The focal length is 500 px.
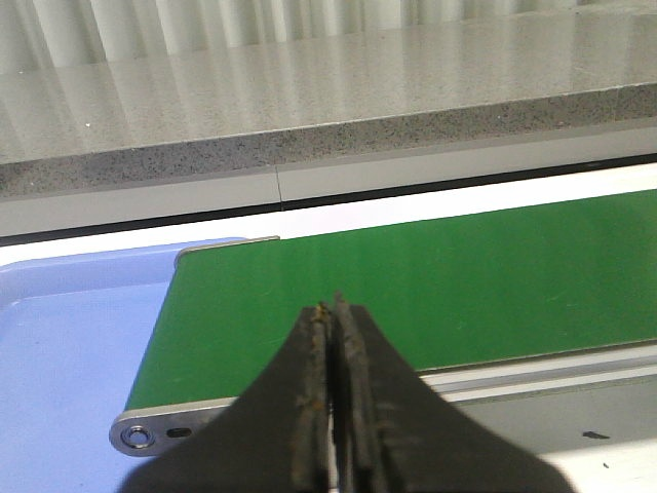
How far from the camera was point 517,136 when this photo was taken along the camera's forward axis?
560 millimetres

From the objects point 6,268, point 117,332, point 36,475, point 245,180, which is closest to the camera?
point 36,475

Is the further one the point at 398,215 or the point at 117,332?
the point at 398,215

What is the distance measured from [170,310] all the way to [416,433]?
0.890 ft

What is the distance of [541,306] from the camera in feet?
0.916

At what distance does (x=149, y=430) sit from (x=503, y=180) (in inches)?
17.98

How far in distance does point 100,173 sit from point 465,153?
0.396 m

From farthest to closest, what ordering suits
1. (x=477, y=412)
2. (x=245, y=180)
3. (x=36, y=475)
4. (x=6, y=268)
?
(x=245, y=180), (x=6, y=268), (x=36, y=475), (x=477, y=412)

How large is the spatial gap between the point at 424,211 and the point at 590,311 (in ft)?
0.859

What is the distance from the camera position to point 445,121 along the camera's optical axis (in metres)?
0.538

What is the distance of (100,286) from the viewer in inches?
18.07

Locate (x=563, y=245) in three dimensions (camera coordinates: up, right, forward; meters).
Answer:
(-0.014, 0.151, 0.328)

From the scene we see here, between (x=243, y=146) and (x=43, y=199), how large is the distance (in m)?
0.224

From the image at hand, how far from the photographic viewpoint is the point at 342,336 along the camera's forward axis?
101 mm

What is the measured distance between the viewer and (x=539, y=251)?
32.5 cm

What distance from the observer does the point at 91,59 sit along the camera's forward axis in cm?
101.4

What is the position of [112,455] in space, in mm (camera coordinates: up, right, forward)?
(-140, -131, 306)

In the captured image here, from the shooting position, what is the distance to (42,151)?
545 mm

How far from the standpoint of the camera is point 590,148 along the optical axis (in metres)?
0.576

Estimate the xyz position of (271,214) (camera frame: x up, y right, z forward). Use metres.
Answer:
(0.011, -0.065, 0.567)

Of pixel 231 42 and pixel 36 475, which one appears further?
pixel 231 42

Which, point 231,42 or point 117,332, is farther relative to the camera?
point 231,42

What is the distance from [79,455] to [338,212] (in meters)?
0.328
